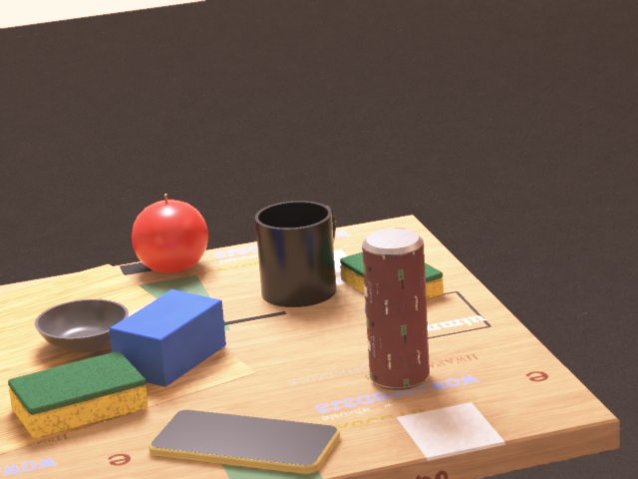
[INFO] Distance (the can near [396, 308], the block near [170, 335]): 0.2m.
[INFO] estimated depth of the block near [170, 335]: 1.6m.
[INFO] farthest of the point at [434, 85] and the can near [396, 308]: The point at [434, 85].
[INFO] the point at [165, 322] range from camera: 1.6m.
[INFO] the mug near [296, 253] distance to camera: 1.7m.
